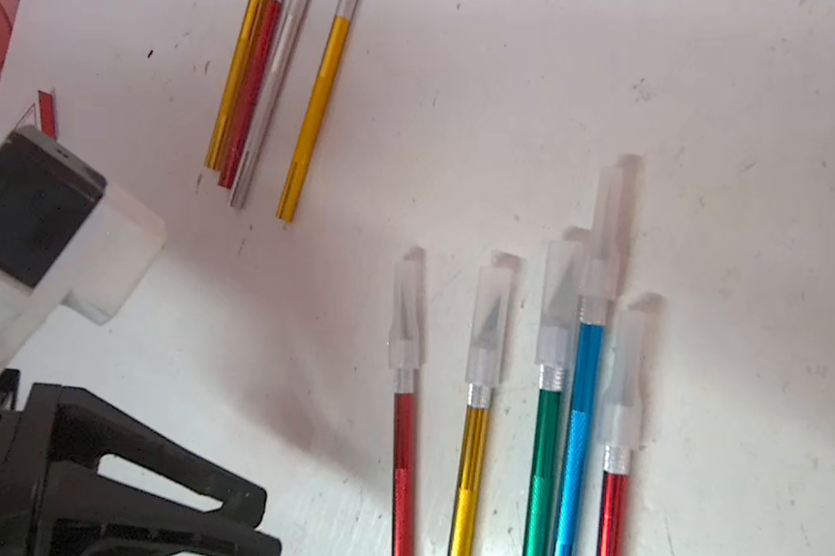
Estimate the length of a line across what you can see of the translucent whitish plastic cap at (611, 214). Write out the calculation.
Real size ≈ 4.3 cm
Edges: (598, 298), (620, 162)
Size in the image = √((620 − 598)² + (298 − 162)²) = 138 px
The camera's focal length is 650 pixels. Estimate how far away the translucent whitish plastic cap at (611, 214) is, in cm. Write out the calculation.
Depth = focal length × real size / size in the image = 650 × 4.3 / 138 = 20.3 cm
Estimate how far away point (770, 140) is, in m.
0.196
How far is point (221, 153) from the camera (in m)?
0.349
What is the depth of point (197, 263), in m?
0.356
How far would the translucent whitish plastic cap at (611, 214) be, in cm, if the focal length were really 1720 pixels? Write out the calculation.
Depth = focal length × real size / size in the image = 1720 × 4.3 / 138 = 53.6 cm
